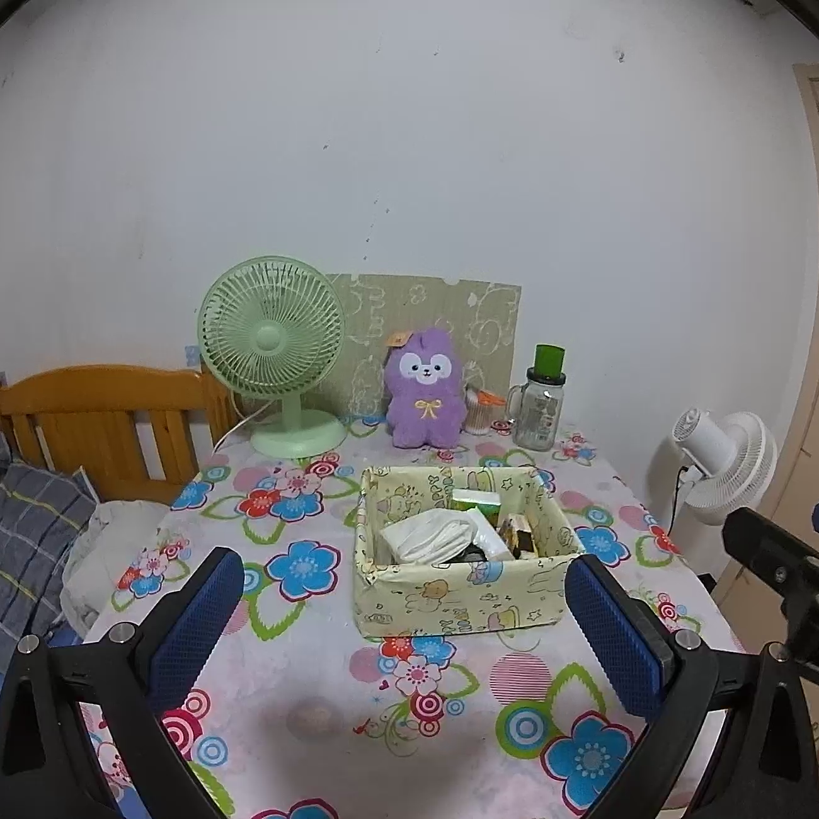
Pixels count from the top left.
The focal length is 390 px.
1. Suppose something hits the green lid on the side next to the green desk fan. Does the green lid move right or left in the image?
Right.
2. A crop window is centered on the green lid. To re-center it on the green desk fan, which way should it slide, right or left?
Left.
3. To hold on to the part of the wooden headboard @ x=103, y=422 with a single half-width crop, which side should I cut away, left or right?
Right.
